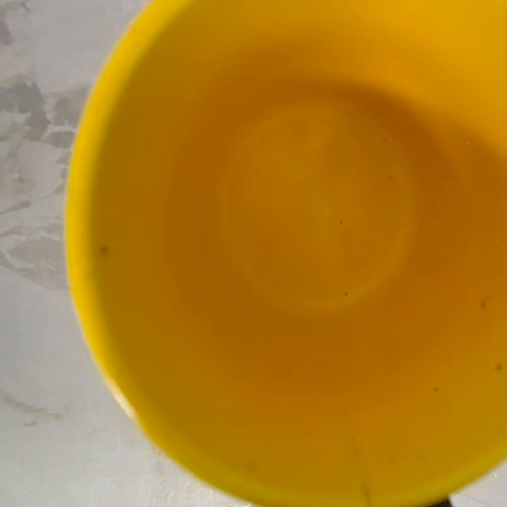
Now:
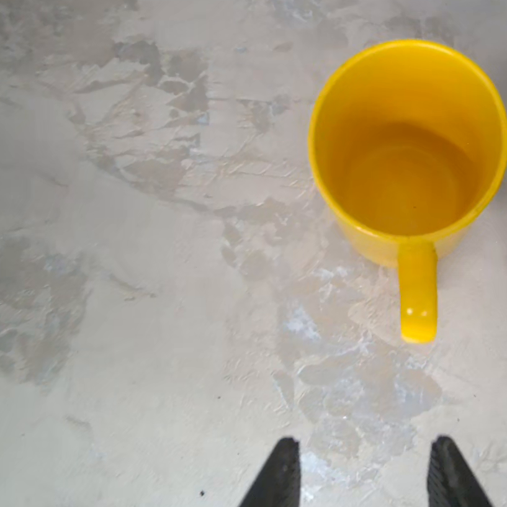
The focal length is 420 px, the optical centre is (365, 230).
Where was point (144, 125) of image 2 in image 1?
[30, 192]
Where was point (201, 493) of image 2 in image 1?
out of view
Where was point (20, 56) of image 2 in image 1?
out of view
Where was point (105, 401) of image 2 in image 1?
out of view
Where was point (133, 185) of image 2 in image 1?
[23, 274]
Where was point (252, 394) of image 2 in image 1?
out of view
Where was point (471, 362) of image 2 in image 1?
hidden
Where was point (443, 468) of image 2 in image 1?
on the gripper
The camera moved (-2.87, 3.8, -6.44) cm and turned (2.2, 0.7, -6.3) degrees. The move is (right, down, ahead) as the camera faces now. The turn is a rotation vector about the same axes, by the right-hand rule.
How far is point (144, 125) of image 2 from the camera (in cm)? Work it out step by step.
Same point in image 1: (30, 192)
Lens distortion: small, but non-square pixels can throw off triangulation
Depth ≈ 29.1 cm
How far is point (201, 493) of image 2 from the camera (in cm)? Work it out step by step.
Same point in image 1: out of view, so can't triangulate
Depth ≈ 24.2 cm
